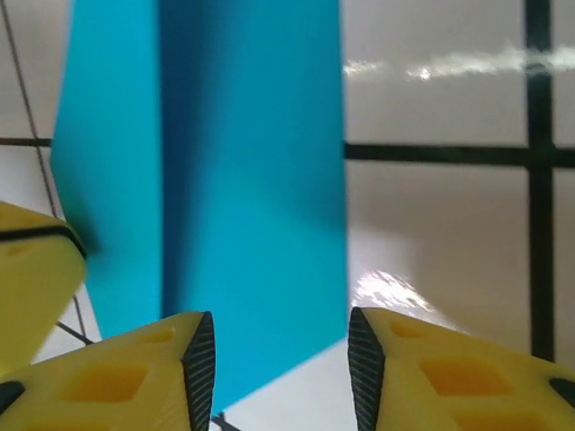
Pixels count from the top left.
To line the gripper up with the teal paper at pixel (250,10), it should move 0.007 meters left and 0.056 meters up.
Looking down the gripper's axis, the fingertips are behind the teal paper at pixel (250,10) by 0.045 meters.
